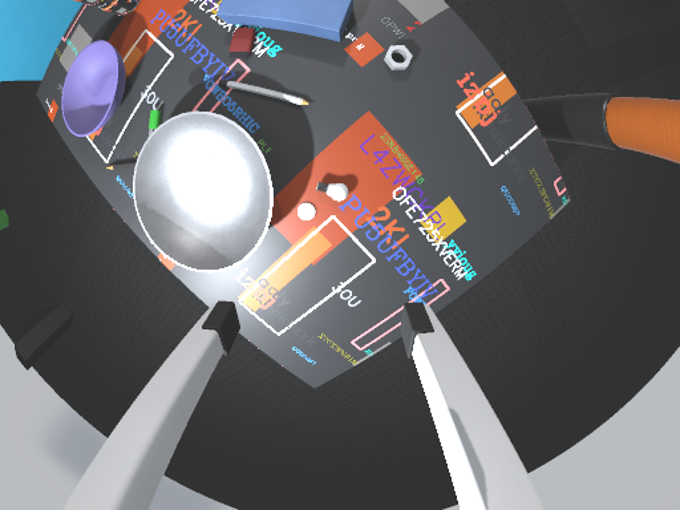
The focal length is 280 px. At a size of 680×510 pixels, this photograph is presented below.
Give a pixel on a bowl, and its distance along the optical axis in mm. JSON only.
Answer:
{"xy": [203, 191], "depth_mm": 306}

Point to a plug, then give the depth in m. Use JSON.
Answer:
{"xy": [242, 43], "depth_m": 0.230}

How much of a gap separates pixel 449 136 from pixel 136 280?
57.20 inches

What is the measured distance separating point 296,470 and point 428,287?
2.44 m

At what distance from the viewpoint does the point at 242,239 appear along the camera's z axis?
0.31 meters

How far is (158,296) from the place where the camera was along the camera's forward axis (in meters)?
1.16

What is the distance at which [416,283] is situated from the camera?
354 millimetres

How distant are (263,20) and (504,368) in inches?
68.98

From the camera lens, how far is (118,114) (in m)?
0.26

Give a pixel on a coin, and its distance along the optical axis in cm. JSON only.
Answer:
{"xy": [306, 211], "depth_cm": 31.7}

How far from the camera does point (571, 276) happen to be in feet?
3.49

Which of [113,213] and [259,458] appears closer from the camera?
[113,213]

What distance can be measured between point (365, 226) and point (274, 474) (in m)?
2.72

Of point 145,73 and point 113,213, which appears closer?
point 145,73

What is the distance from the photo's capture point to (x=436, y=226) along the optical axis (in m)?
0.32

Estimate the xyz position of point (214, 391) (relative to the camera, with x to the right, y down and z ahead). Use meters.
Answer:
(-0.765, 0.830, 1.425)

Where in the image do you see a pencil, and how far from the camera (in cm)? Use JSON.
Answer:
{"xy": [263, 92], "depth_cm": 25.7}

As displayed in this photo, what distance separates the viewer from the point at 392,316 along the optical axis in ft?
1.23

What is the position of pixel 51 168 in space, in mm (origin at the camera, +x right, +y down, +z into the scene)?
(-1601, -482, 870)

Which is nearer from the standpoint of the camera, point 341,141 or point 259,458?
point 341,141

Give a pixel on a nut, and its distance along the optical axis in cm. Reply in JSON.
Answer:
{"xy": [401, 52], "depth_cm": 23.6}

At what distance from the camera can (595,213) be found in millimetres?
924

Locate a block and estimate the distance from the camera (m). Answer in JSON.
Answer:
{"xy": [291, 15], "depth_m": 0.200}
